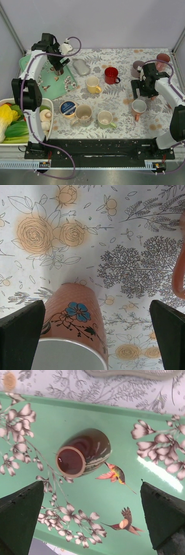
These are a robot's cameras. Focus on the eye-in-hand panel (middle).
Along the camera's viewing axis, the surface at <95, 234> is 0.205 m out.
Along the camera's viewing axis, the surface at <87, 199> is 0.189 m out.
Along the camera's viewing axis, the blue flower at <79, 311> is 0.172 m out.
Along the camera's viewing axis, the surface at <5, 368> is 0.088 m out.
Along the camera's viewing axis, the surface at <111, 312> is 0.257 m out.
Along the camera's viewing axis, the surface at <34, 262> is 0.226 m out.
